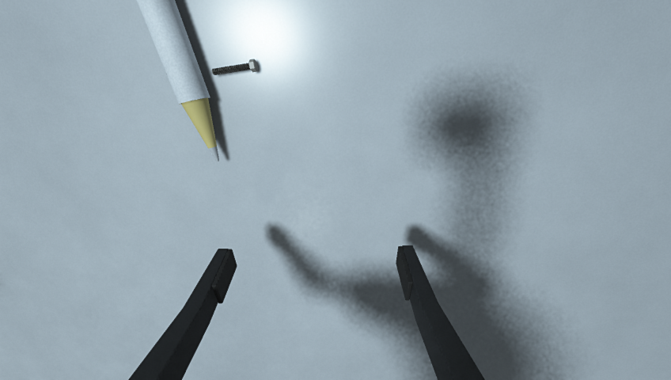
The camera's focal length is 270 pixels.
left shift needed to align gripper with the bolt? yes
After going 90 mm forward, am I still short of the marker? no
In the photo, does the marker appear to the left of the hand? yes
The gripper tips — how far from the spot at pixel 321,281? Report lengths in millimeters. Estimated at 52 mm.
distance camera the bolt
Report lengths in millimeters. 123 mm or so.
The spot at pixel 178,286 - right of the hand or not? no
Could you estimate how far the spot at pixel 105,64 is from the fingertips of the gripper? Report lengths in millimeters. Close to 136 mm.
